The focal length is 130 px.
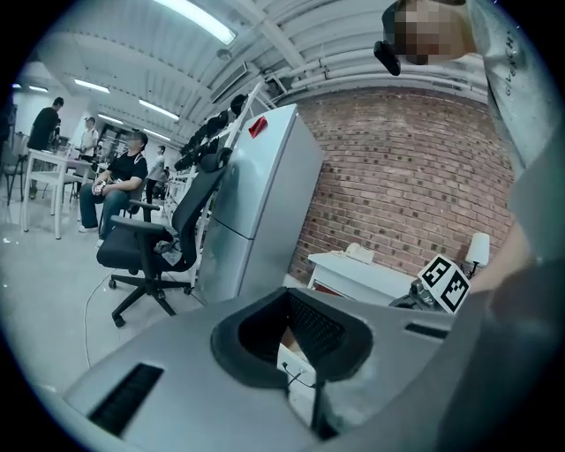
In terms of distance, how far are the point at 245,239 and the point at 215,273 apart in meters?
0.388

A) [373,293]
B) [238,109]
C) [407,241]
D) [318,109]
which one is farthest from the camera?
[318,109]

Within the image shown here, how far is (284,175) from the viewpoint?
75.7 cm

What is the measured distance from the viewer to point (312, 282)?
1.663 ft

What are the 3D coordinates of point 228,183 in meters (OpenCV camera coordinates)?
(-0.394, -0.284, 0.876)

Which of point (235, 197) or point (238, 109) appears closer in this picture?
point (235, 197)

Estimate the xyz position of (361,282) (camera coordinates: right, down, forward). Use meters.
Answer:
(0.230, 0.178, 0.347)

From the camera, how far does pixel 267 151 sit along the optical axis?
0.695m

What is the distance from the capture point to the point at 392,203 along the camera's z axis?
2.583 feet

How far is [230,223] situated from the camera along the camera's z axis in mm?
777

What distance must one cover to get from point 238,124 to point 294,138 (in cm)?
57.4

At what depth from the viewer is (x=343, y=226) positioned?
974mm

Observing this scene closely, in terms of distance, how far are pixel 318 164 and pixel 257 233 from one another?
76.1cm

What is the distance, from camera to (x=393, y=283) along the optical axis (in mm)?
399

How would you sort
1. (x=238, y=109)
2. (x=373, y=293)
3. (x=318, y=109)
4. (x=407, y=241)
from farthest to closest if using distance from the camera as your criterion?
(x=318, y=109), (x=238, y=109), (x=407, y=241), (x=373, y=293)

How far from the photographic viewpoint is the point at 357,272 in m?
0.439

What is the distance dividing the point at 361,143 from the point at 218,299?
64.90 inches

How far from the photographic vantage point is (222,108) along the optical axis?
208.6 centimetres

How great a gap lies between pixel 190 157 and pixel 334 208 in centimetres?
197.6

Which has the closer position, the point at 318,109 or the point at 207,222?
the point at 207,222

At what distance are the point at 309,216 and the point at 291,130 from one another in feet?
2.301

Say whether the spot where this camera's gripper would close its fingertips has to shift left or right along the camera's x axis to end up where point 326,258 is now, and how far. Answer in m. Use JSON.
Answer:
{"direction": "right", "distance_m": 0.165}

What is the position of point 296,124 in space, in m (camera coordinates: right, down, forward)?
(0.072, -0.603, 0.705)

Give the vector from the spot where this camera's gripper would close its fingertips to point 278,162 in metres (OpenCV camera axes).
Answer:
(-0.040, -0.386, 0.581)

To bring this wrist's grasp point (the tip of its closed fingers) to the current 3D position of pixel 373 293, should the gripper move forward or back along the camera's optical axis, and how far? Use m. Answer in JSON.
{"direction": "forward", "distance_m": 0.241}

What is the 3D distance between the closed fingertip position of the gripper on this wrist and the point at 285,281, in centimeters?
117.4
